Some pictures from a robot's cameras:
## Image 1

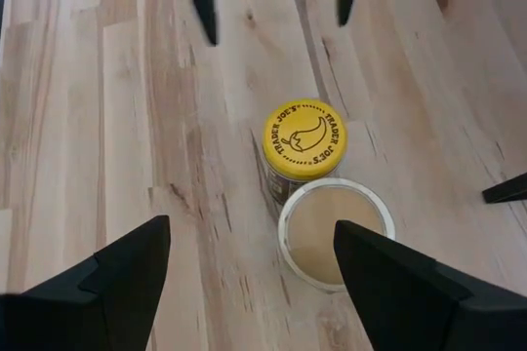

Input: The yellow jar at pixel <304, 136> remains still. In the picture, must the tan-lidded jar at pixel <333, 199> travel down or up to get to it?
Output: up
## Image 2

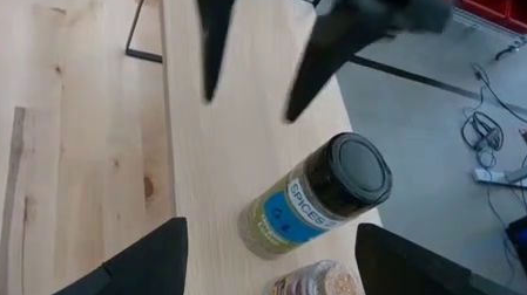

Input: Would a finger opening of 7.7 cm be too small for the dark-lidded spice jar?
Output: nope
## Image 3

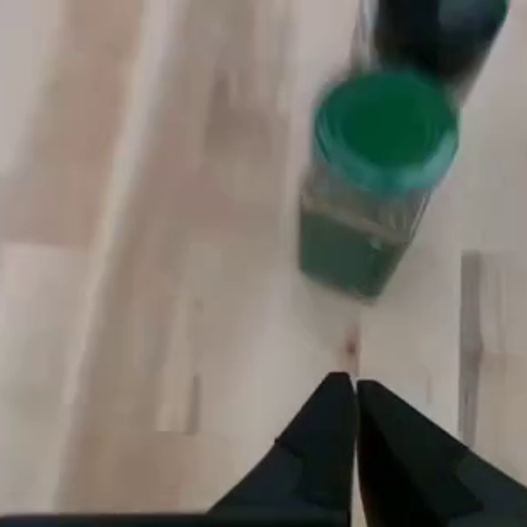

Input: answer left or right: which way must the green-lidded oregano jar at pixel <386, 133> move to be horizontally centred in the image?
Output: left
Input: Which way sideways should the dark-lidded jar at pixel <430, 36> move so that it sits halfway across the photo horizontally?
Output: left
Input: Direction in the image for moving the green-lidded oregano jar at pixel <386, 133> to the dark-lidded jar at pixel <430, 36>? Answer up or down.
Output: up
